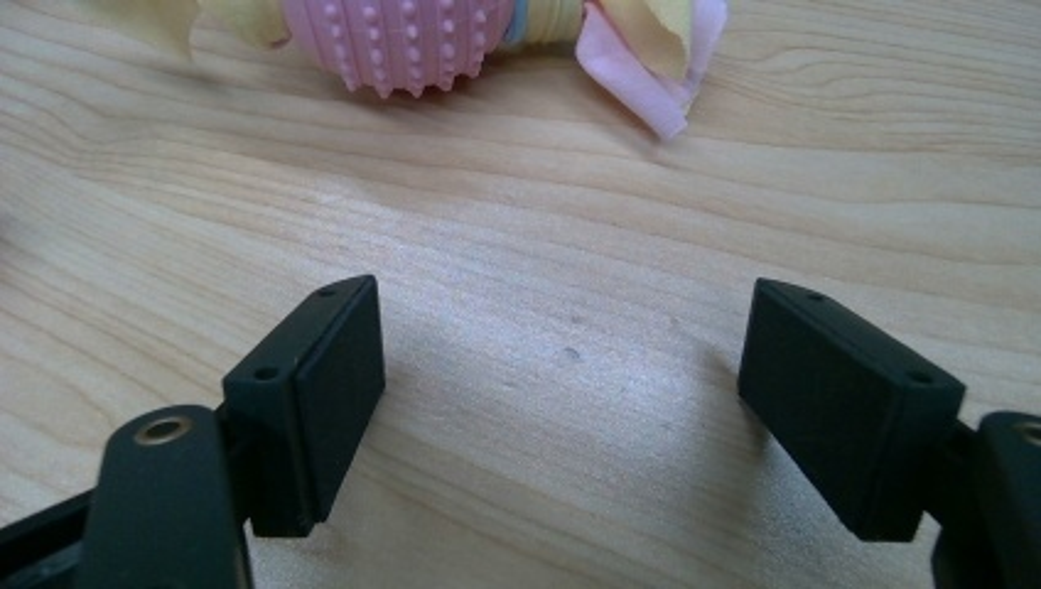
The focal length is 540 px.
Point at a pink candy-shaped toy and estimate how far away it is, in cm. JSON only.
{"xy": [396, 42], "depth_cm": 11.1}
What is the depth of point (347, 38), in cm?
11.0
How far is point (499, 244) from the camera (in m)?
0.119
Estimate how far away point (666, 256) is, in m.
0.118
